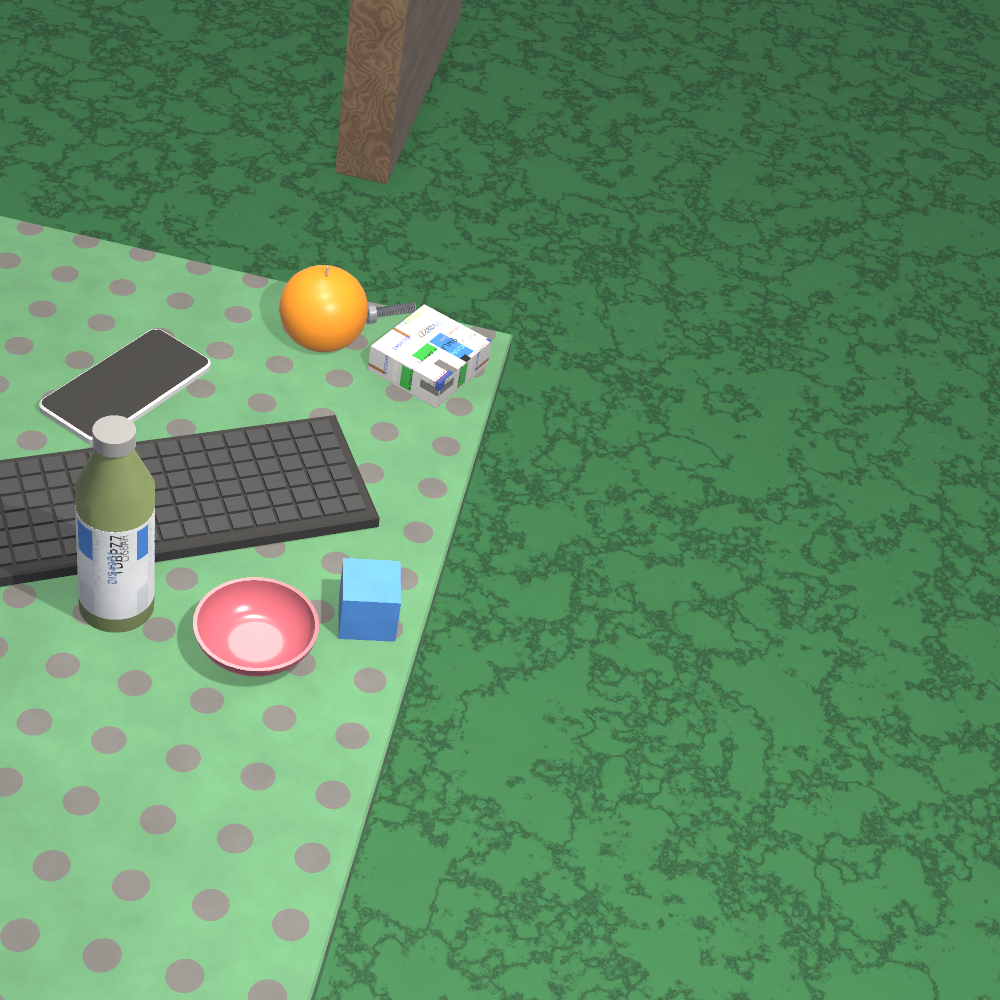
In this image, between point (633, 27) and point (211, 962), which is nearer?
point (211, 962)

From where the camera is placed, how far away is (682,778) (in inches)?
90.58

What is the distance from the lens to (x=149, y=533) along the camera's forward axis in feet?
4.26

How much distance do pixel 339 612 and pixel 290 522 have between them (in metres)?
0.10

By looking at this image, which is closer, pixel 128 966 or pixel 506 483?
pixel 128 966

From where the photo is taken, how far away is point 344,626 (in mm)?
1365

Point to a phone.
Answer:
(125, 383)

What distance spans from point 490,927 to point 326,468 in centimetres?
82.2

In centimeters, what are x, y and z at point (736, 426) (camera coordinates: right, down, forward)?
(37.8, -11.7, 282.5)

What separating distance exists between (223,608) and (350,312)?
13.28 inches

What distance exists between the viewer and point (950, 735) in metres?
2.42

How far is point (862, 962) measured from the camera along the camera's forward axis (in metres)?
2.14

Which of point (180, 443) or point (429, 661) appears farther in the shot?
point (429, 661)

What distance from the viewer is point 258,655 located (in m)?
1.35

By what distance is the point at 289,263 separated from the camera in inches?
116.76

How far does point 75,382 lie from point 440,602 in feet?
3.30

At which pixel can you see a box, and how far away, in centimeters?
(429, 355), 159.0 centimeters

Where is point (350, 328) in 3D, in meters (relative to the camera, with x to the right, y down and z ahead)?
(-0.134, -0.153, 1.583)

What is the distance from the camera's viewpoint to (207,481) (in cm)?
145.5
